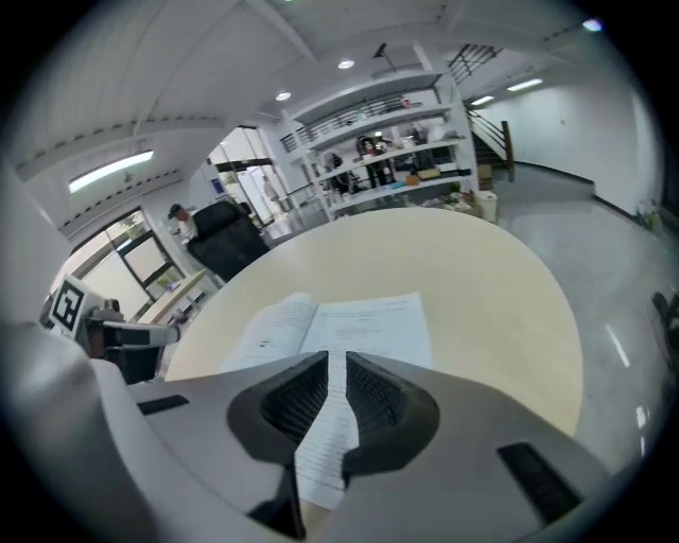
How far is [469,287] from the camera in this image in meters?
0.199

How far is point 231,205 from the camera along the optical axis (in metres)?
0.948

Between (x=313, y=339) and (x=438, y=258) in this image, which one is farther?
(x=438, y=258)

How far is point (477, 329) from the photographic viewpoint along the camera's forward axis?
0.492ft

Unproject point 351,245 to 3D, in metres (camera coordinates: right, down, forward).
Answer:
(0.048, -0.089, 0.470)

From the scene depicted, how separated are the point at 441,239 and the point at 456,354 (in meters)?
0.277

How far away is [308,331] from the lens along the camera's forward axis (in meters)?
0.250

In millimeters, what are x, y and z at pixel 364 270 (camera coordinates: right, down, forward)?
(61, -9, 338)

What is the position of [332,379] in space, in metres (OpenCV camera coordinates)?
(-0.004, 0.123, 0.170)

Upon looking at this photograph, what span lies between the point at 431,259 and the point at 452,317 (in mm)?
142

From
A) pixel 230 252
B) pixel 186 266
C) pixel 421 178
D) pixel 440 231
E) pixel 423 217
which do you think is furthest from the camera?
pixel 186 266

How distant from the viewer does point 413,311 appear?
0.686 feet

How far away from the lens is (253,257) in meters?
1.062

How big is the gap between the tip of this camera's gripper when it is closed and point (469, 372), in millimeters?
152

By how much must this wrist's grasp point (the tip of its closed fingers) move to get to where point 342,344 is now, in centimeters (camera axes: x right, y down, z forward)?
(1.6, 4.0, 10.1)

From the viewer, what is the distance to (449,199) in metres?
1.658

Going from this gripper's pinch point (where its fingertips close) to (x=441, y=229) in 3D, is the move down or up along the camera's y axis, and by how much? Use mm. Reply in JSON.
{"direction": "up", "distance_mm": 170}

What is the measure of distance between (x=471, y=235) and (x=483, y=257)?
92mm

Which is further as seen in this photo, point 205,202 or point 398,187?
point 205,202

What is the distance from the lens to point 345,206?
201.6 cm

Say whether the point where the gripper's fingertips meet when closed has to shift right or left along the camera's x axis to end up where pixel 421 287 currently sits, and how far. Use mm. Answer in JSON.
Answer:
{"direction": "right", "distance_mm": 146}

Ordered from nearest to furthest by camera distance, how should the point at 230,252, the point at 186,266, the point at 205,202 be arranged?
the point at 230,252, the point at 186,266, the point at 205,202

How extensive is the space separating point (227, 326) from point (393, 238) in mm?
502

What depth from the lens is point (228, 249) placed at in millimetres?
934

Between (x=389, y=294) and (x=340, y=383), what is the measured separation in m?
0.155

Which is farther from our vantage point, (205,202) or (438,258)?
(205,202)

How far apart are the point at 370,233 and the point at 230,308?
0.496 meters
